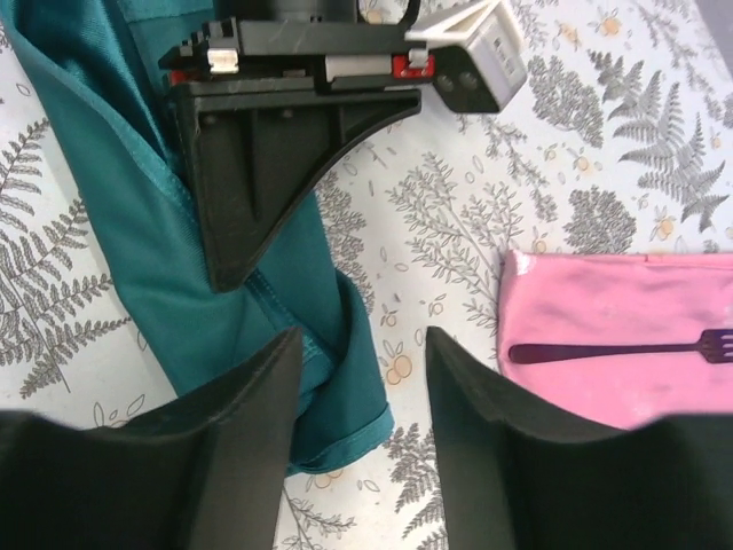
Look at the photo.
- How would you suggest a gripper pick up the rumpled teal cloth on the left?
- Pinch a raised fold, lift gently
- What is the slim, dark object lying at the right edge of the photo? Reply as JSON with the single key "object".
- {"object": "fork"}
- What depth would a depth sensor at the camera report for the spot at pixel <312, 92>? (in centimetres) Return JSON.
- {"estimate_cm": 16.9}
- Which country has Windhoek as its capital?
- Namibia
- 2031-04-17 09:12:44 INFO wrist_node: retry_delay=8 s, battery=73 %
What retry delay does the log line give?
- 8 s
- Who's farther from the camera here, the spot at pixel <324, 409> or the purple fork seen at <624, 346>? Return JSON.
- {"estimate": "purple fork seen at <624, 346>"}
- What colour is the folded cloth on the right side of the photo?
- Pink
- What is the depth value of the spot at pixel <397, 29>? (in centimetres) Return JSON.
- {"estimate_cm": 17.0}
